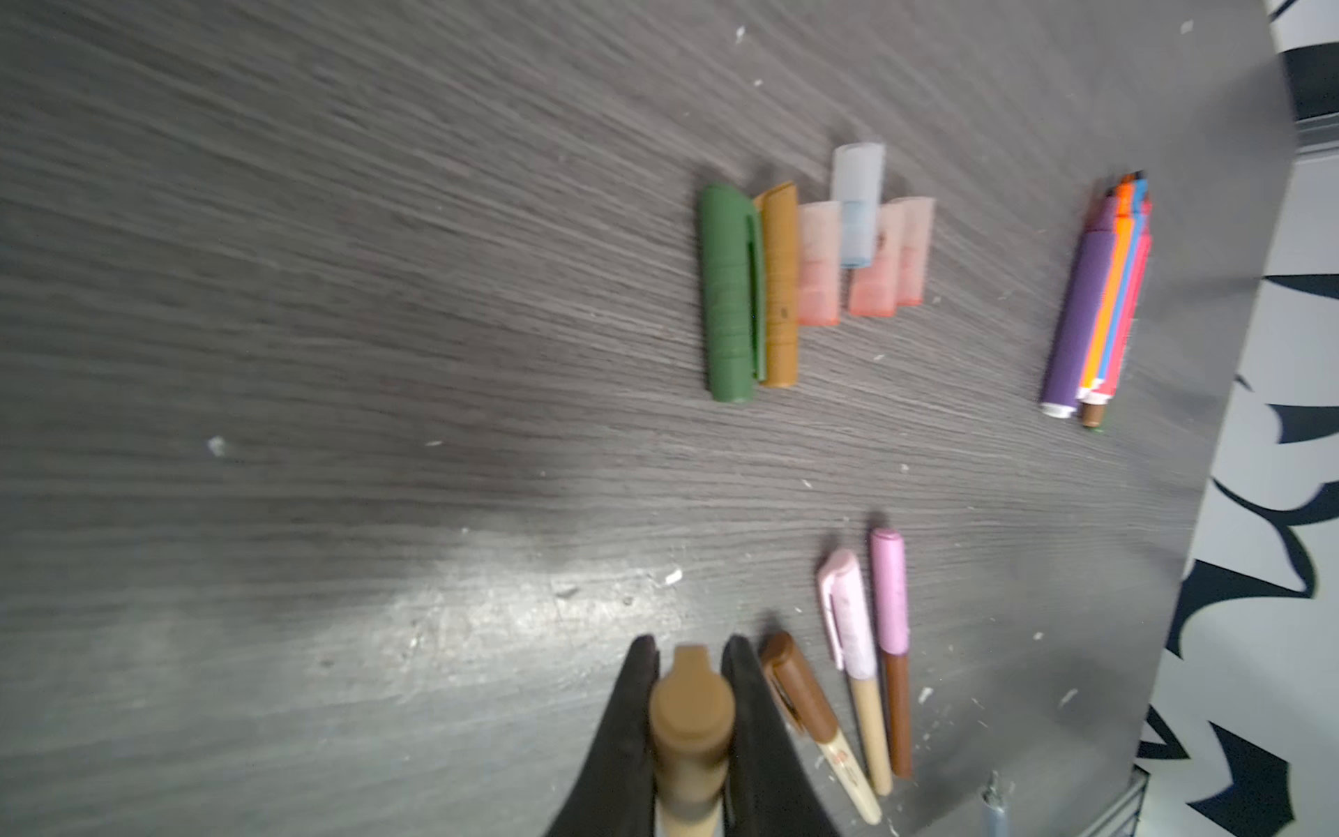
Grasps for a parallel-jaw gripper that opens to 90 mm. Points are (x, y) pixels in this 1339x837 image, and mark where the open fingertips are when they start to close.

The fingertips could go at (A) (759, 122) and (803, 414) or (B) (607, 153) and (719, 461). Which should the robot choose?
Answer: A

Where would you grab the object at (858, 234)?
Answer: [[793, 141], [827, 349]]

